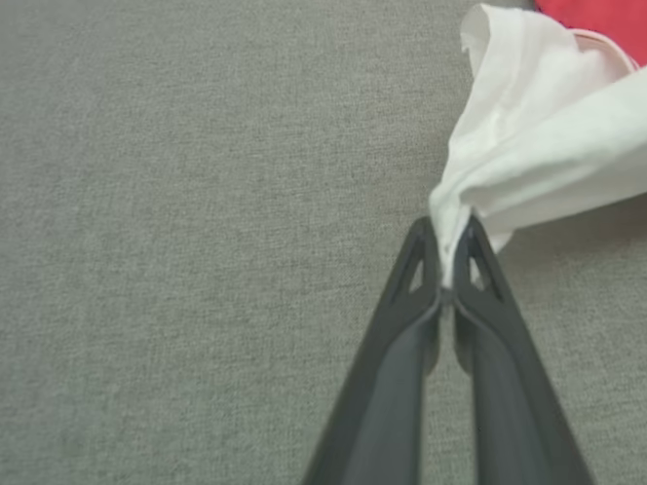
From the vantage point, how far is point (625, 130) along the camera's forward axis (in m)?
0.114

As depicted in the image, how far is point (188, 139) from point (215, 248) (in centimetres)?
6.3

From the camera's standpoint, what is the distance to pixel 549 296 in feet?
0.524

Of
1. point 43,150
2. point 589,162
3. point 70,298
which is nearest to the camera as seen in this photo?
point 589,162

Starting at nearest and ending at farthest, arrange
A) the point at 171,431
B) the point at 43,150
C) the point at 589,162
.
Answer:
the point at 589,162, the point at 171,431, the point at 43,150

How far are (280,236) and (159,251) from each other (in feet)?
0.154

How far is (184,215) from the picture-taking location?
208mm

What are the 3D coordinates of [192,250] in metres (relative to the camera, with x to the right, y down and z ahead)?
(-0.049, 0.002, 0.199)

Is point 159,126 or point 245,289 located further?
point 159,126

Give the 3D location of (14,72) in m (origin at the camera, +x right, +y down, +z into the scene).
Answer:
(-0.170, -0.096, 0.293)

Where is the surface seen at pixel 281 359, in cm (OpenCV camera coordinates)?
(-1.3, 3.9, 17.0)

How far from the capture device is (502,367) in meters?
0.067

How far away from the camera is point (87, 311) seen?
19.5cm

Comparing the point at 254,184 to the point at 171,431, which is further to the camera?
the point at 254,184

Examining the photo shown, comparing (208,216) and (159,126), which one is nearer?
(208,216)

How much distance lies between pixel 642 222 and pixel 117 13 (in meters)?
0.317

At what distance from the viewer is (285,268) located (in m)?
0.186

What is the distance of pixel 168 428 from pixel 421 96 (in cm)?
16.6

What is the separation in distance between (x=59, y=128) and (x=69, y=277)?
90mm

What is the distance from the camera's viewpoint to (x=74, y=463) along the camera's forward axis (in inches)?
6.68

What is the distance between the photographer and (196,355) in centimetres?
17.7

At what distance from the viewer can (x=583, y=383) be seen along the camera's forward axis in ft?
0.476
